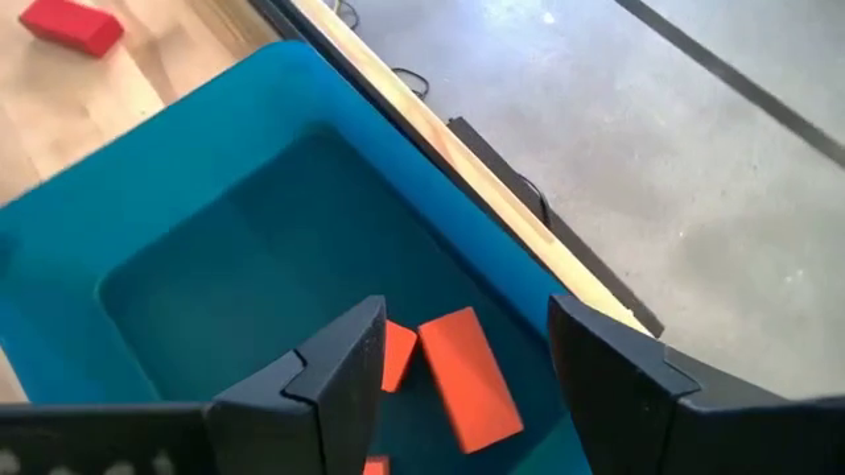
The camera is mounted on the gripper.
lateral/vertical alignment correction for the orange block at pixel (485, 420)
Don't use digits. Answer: right by one centimetre and down by nine centimetres
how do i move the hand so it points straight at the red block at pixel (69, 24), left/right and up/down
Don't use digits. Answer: left by twenty-seven centimetres and up by nine centimetres
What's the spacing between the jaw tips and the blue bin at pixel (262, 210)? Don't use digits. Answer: twenty centimetres
